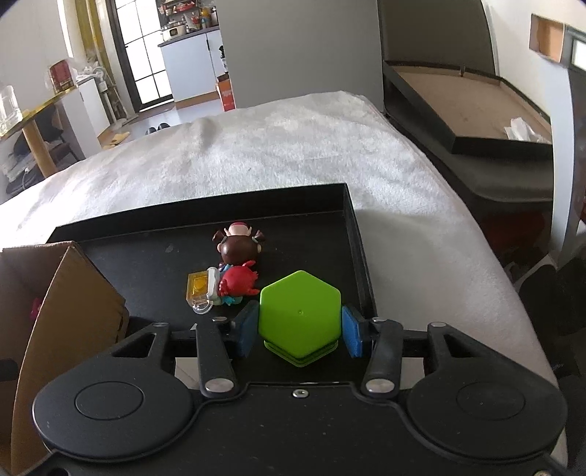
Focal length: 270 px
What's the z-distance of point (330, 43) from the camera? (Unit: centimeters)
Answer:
About 118.8 cm
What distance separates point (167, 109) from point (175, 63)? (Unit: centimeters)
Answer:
About 55.2 cm
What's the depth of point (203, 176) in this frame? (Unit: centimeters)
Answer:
About 38.3 cm
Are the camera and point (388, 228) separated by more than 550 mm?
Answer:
No
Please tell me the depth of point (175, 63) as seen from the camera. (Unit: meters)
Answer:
About 2.017 m
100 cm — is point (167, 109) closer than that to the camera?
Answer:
No
